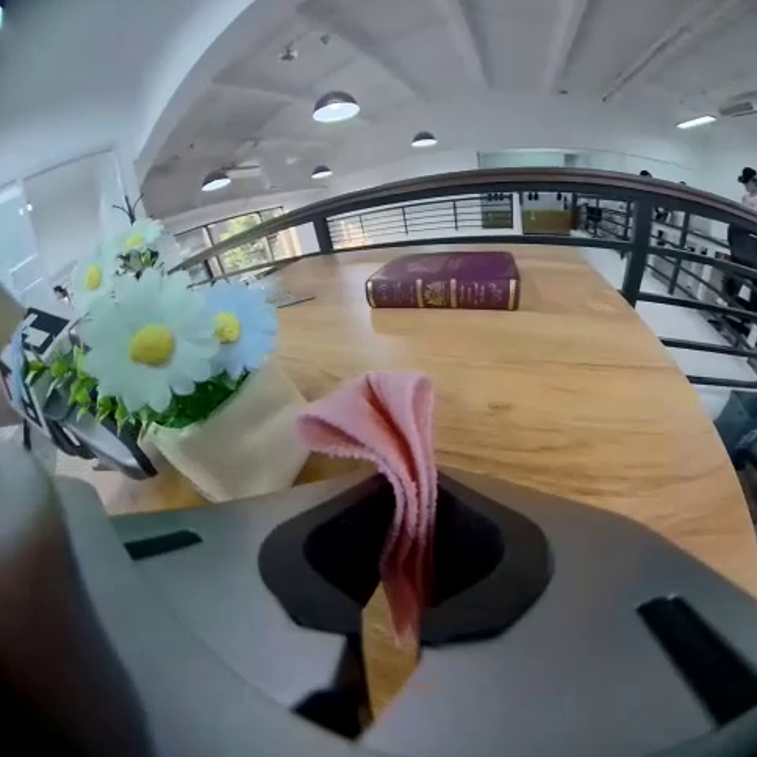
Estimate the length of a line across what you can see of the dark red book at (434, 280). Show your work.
Physical size ≈ 21.7 cm
Endpoints: (366, 280), (520, 280)
Apparent size = 520 − 366 = 154 px
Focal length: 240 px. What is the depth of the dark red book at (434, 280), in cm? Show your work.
Depth = focal length × physical size ÷ apparent size = 240 × 21.7 ÷ 154 = 33.8 cm
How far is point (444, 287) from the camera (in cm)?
31.3
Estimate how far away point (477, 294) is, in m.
0.304
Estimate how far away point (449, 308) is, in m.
0.328
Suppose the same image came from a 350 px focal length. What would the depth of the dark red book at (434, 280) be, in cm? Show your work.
Depth = focal length × physical size ÷ apparent size = 350 × 21.7 ÷ 154 = 49.3 cm
